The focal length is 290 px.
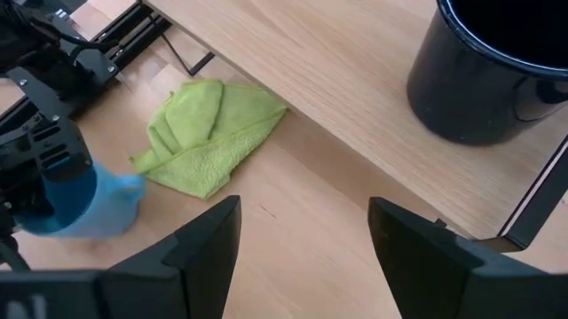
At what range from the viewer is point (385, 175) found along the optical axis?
0.208m

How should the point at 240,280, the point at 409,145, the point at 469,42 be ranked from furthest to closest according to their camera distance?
the point at 240,280 > the point at 409,145 > the point at 469,42

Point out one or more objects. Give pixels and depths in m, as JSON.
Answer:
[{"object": "light blue mug", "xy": [79, 203], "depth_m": 0.293}]

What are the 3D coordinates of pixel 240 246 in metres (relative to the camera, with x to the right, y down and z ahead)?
(-0.052, 0.104, 0.342)

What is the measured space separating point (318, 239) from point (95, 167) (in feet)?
0.815

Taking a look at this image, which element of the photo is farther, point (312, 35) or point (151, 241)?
point (151, 241)

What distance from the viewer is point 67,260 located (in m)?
0.366

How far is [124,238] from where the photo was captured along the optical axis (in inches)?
14.40

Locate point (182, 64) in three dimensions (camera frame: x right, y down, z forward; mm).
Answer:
(-157, -147, 443)

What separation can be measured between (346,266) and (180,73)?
36.7 centimetres

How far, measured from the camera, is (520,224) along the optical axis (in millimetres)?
151

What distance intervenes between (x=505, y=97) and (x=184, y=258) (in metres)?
0.168

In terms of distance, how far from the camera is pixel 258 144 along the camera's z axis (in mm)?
386

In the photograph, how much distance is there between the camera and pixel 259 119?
38.7 centimetres

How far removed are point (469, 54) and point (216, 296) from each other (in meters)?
0.150

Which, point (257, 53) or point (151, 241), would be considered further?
point (151, 241)

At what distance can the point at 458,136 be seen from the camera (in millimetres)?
194

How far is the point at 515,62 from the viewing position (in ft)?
0.409
